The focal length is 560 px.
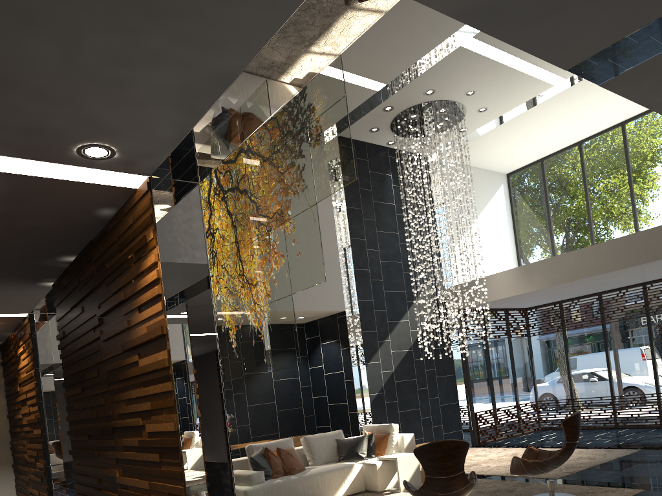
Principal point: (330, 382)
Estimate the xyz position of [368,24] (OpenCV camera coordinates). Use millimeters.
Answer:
(141, -1359, 2117)

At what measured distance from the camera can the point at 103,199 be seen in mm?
3496

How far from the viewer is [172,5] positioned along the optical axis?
190 cm

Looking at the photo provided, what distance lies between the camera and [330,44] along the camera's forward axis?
2.22 m

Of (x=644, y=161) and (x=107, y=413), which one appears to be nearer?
(x=107, y=413)

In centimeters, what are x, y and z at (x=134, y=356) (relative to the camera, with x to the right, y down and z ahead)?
(-130, -16, 368)

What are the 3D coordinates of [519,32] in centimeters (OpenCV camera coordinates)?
(77, -143, 228)

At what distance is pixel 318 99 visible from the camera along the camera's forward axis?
12.8ft

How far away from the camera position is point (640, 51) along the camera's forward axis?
8.31 ft

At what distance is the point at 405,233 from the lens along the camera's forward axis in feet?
35.0

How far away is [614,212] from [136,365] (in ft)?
34.6

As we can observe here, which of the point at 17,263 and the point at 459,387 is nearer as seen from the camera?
the point at 17,263

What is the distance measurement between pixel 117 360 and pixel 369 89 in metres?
6.56

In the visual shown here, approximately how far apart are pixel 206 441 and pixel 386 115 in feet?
26.1

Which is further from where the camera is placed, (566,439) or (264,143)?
(566,439)

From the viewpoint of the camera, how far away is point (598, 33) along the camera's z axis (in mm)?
2358

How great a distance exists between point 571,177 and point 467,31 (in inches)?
212

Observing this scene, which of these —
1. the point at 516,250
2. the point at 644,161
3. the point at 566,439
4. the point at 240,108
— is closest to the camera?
the point at 240,108

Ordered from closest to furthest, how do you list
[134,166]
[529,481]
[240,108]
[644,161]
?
[240,108]
[134,166]
[529,481]
[644,161]

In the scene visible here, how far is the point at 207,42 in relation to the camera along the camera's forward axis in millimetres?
2111

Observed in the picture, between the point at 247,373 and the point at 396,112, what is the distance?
6417 millimetres

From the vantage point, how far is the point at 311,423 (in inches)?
417

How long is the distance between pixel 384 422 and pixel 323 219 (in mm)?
3691
